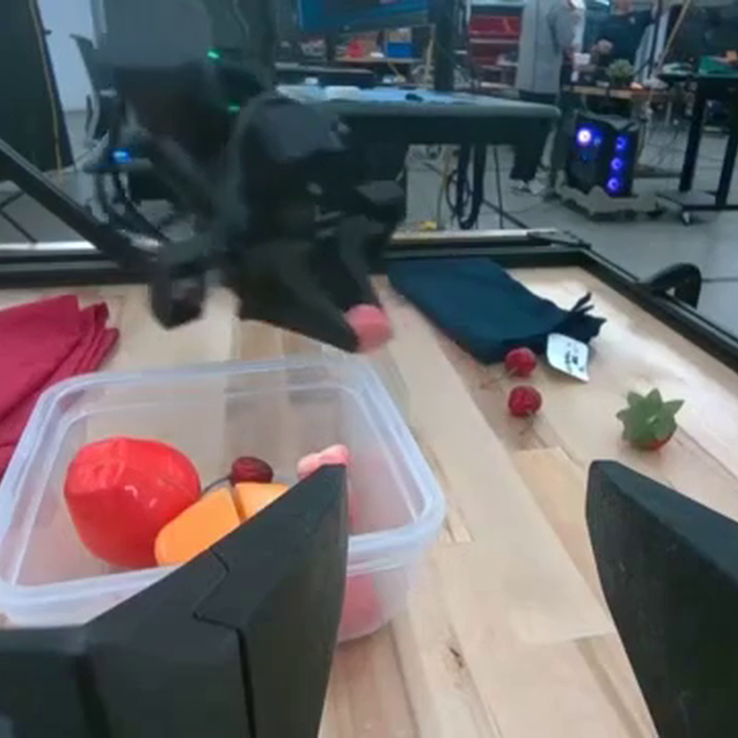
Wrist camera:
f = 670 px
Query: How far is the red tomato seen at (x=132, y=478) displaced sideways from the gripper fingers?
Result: left 13.4 centimetres
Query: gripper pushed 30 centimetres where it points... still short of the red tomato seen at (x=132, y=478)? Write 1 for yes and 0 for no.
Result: 0
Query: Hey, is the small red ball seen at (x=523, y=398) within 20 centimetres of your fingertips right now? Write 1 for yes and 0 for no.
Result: 0
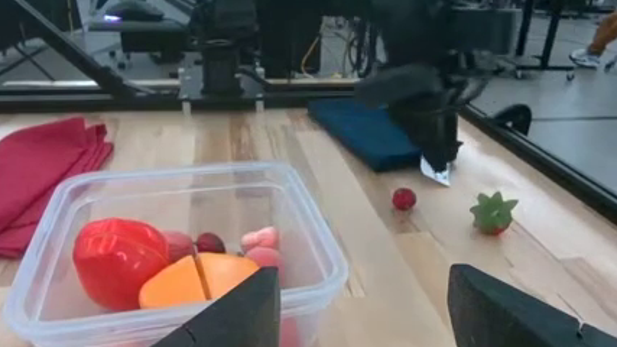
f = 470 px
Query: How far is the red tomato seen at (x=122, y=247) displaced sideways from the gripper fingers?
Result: left 13.5 centimetres
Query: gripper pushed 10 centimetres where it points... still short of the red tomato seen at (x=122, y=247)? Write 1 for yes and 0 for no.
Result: 1
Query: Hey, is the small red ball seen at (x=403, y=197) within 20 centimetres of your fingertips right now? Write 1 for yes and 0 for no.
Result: 0
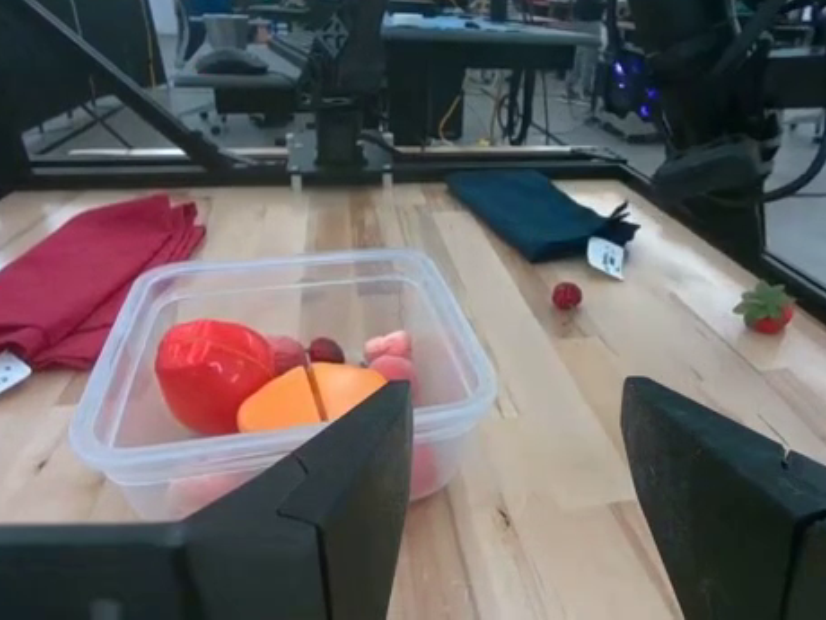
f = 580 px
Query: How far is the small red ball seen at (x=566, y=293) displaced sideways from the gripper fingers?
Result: right 6.9 centimetres
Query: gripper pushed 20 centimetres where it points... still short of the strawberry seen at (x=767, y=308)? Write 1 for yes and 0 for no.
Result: 1
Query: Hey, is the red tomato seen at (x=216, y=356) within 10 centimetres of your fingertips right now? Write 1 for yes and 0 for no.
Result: 0
